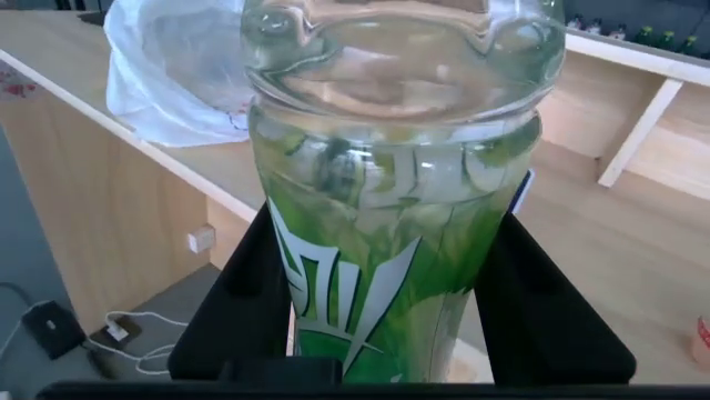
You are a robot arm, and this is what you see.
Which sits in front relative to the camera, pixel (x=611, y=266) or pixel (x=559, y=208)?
pixel (x=611, y=266)
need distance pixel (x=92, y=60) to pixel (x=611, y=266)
81.0 cm
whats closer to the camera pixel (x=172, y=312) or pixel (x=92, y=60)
pixel (x=92, y=60)
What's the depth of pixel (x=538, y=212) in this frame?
43.9 cm
